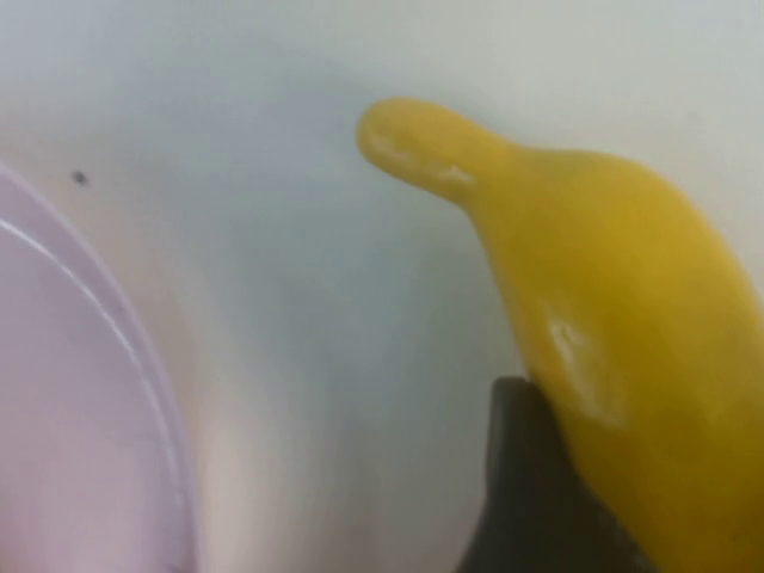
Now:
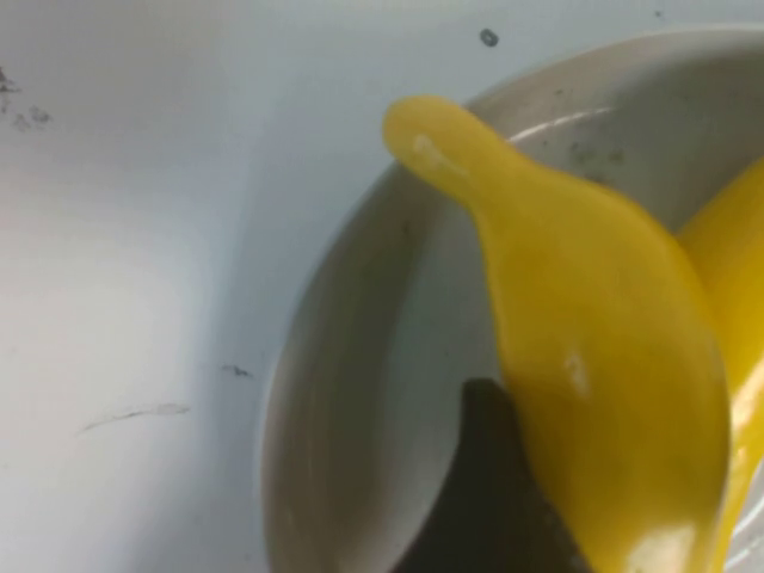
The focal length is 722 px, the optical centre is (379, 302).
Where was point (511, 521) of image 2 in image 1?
on the gripper
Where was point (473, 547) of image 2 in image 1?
on the gripper
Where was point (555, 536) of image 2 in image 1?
on the gripper
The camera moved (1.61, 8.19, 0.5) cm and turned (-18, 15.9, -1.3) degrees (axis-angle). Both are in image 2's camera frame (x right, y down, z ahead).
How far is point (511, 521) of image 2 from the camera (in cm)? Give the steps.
Same point in image 1: it moves with the camera, so can't triangulate
Estimated depth ≈ 7.5 cm
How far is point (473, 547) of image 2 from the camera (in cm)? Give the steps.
Same point in image 1: it moves with the camera, so can't triangulate
Estimated depth ≈ 6.9 cm
